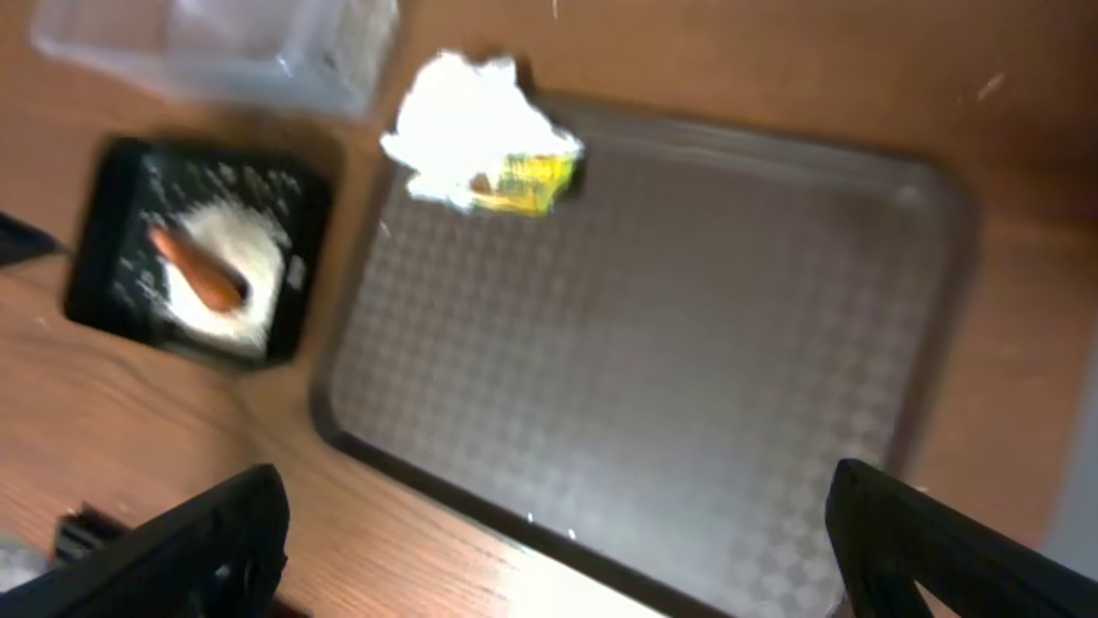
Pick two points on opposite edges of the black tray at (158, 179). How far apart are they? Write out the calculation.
Actual span ~ 19.0 cm
Opposite edges: (173, 350), (226, 149)
Apparent span = sqrt((226 - 173)**2 + (350 - 149)**2) = 208 px
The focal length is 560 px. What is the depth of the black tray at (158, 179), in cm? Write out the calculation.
Distance = focal length * actual span / apparent span = 560 * 19.0 / 208 = 51.2 cm
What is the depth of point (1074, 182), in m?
0.297
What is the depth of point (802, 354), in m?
0.334
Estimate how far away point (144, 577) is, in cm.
6.5
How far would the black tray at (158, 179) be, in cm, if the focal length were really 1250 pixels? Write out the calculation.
Distance = focal length * actual span / apparent span = 1250 * 19.0 / 208 = 114.2 cm
